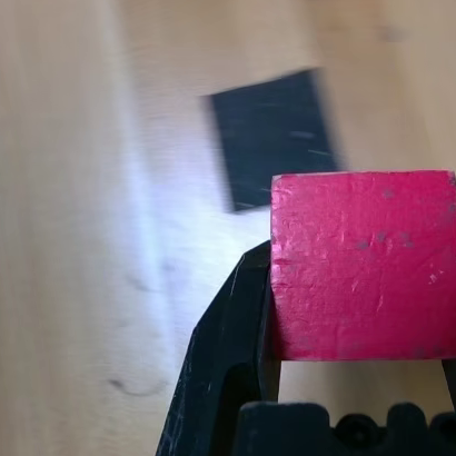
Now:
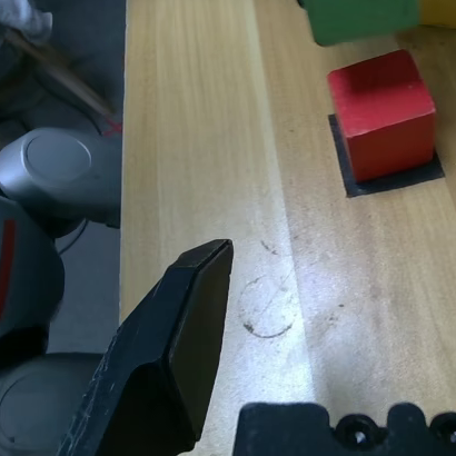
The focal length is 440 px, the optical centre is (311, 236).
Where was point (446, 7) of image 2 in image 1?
out of view
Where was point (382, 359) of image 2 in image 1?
hidden
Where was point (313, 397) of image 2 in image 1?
out of view
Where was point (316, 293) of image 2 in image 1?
hidden
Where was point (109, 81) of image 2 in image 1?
out of view
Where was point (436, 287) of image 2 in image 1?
hidden
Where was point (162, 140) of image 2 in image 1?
out of view
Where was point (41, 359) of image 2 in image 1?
out of view
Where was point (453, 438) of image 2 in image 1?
on the gripper
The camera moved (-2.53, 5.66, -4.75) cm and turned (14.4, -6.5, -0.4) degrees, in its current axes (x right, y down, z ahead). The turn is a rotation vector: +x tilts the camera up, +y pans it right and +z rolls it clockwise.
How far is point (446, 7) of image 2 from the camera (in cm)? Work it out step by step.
In image 1: out of view, so can't triangulate
Depth by eye ≈ 23.6 cm
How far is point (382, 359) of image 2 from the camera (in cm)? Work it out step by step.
In image 1: hidden, so can't triangulate
Depth by eye ≈ 18.3 cm
